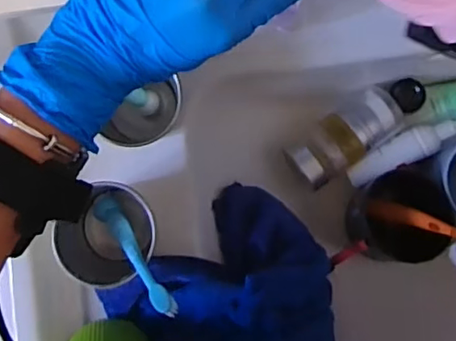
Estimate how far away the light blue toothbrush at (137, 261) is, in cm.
43.4
